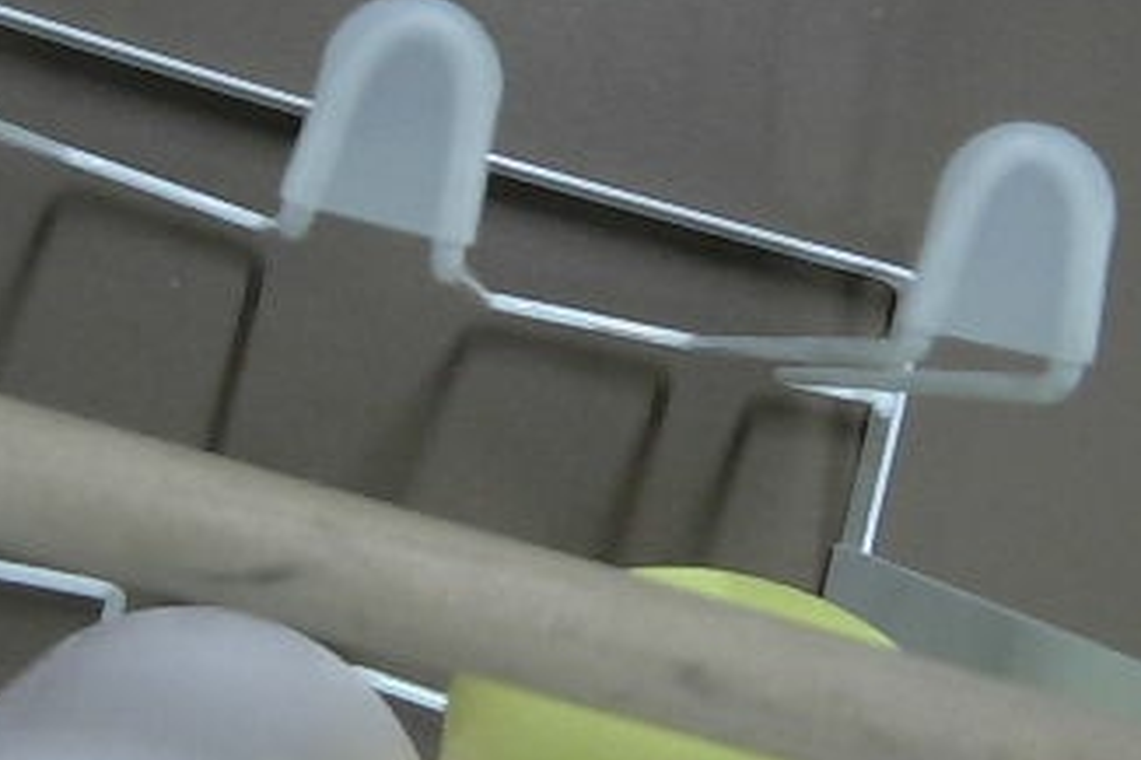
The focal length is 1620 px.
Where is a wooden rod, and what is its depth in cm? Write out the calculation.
Location: (425, 593)
Endpoints: (305, 628), (342, 496)
Span in the image = √((342 − 305)² + (628 − 496)²) = 137 px
True span ≈ 1.3 cm
Distance = focal length × true span / span in the image = 1620 × 1.3 / 137 = 15.4 cm
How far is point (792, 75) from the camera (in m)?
0.336
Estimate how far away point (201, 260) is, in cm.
32.2
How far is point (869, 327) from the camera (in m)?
0.333
